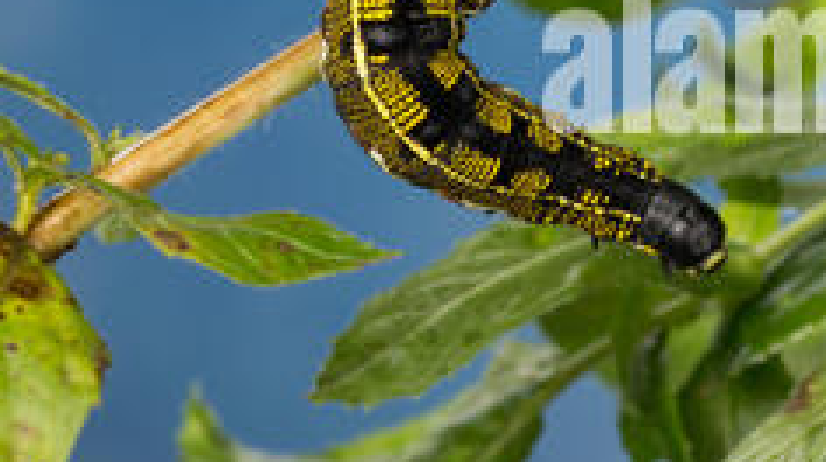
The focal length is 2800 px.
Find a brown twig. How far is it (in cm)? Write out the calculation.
Position in the image: (180, 141)
Edges: (33, 243), (320, 47)
Size in pixels = √((320 − 33)² + (243 − 47)²) = 348 px
Real size ≈ 2.9 cm
Depth = focal length × real size / size in pixels = 2800 × 2.9 / 348 = 23.3 cm
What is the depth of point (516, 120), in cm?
25.9
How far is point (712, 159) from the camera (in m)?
0.294
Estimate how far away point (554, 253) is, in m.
0.286
